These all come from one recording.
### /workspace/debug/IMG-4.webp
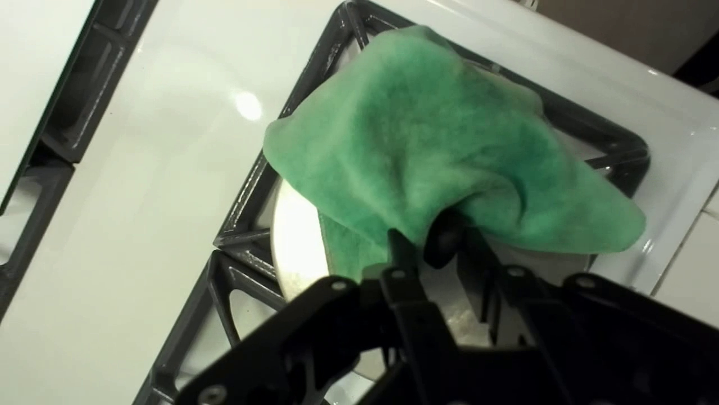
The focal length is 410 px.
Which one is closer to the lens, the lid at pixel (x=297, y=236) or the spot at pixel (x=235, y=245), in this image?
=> the lid at pixel (x=297, y=236)
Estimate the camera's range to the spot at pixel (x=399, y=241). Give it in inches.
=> about 6.0 inches
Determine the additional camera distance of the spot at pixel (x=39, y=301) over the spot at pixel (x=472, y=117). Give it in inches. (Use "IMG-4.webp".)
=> about 7.8 inches
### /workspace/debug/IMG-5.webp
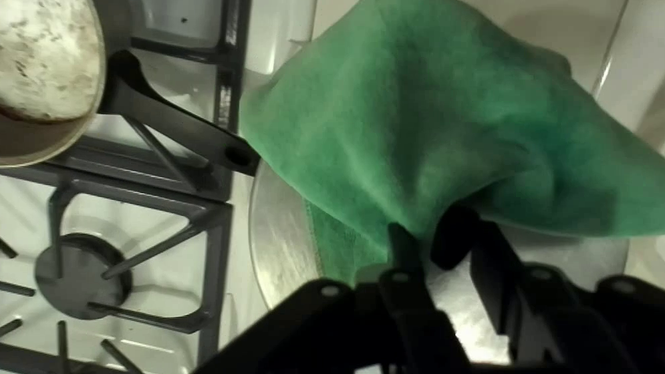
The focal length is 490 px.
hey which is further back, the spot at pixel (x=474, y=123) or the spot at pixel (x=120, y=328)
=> the spot at pixel (x=120, y=328)
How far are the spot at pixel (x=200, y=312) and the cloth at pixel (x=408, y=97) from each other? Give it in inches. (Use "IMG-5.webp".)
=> about 14.0 inches
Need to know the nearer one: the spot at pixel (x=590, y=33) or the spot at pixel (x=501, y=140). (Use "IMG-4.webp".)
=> the spot at pixel (x=501, y=140)
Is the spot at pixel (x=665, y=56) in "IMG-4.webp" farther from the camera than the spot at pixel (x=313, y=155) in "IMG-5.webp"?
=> yes
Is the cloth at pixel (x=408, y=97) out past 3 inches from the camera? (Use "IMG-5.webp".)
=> yes
